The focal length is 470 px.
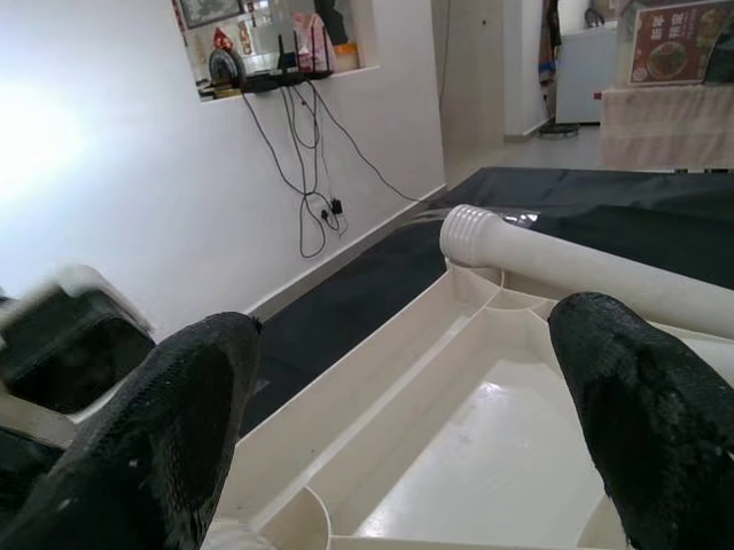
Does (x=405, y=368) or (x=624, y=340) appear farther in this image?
(x=405, y=368)

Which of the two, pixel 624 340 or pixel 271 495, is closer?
pixel 624 340

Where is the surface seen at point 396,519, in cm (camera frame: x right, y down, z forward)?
(1.3, 12.8, 24.0)

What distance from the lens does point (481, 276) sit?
385 mm

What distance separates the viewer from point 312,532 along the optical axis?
0.702ft

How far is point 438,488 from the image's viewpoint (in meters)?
0.252

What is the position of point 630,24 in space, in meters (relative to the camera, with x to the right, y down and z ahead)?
(0.663, -0.632, 1.188)

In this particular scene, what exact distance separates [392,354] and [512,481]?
0.396 ft

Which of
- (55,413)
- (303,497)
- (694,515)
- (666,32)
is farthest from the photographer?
(666,32)

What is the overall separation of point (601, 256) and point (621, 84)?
3.772 feet

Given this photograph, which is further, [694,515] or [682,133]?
[682,133]

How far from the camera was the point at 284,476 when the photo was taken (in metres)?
0.271

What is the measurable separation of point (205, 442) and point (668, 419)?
6.8 centimetres

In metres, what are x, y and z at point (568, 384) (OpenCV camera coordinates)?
(0.040, 0.023, 0.095)

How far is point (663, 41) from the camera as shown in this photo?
3.803 feet

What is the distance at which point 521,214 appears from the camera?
1.929 ft

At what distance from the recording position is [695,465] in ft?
0.197

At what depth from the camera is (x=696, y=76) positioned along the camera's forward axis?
1148 mm

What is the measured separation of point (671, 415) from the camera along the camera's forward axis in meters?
0.064

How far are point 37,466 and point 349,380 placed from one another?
191 mm

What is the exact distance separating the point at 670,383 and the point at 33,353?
0.174 meters

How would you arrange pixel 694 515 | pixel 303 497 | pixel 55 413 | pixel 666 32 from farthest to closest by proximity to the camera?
pixel 666 32 → pixel 303 497 → pixel 55 413 → pixel 694 515
